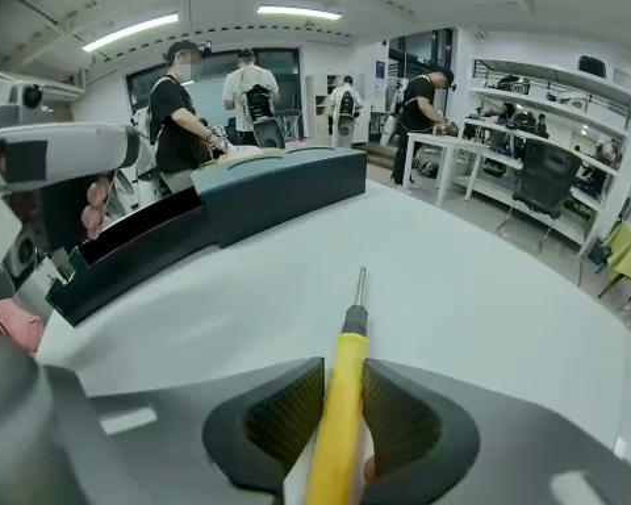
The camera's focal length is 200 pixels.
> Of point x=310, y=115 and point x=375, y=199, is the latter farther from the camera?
no
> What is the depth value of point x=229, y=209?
214 millimeters
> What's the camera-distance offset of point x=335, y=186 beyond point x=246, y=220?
53 millimeters
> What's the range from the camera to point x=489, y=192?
1971 millimeters
